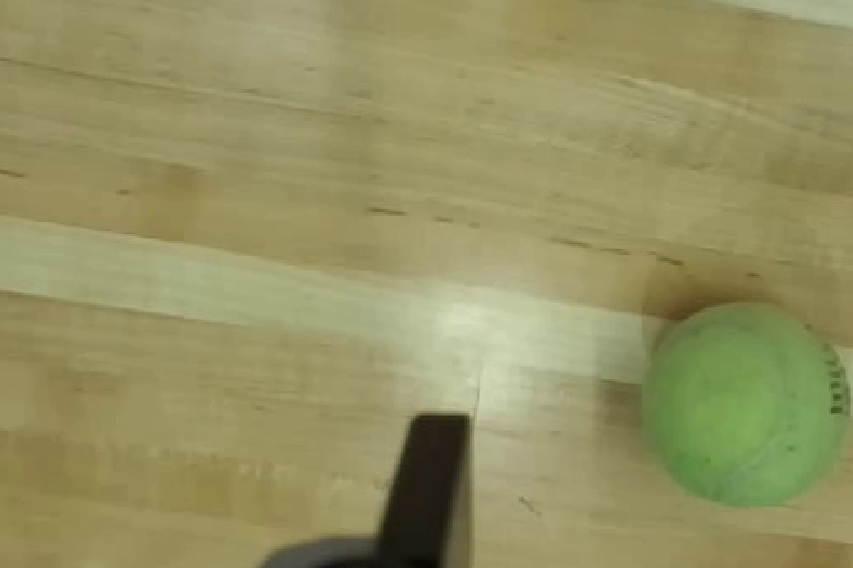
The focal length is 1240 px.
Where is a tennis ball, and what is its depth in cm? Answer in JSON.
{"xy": [747, 405], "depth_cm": 36.4}
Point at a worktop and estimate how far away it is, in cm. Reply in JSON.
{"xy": [16, 405], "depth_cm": 41.6}
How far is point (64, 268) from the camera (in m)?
0.40
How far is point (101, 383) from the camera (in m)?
0.41
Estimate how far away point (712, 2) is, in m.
0.37
